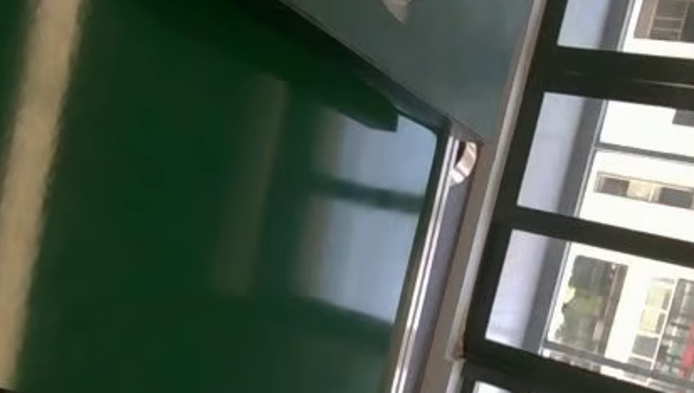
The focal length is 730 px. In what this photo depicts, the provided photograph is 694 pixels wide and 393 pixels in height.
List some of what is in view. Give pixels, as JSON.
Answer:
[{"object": "belt", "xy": [116, 202]}]

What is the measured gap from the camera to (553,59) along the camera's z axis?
2912 mm

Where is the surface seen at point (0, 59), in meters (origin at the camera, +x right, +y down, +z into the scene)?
(-0.157, -0.062, 0.331)

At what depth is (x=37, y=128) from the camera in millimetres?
353

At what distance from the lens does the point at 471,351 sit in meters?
2.853

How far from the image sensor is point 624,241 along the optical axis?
2741mm

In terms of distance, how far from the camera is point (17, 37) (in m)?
0.335

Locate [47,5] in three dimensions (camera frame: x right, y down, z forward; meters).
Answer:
(-0.141, -0.089, 0.347)

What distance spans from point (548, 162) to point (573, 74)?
34.1 centimetres

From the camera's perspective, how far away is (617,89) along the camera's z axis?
2804 millimetres

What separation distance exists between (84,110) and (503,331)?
2.637 meters

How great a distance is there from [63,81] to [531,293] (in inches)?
106.89

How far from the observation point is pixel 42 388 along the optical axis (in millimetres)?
379

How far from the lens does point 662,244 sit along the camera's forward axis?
2684mm
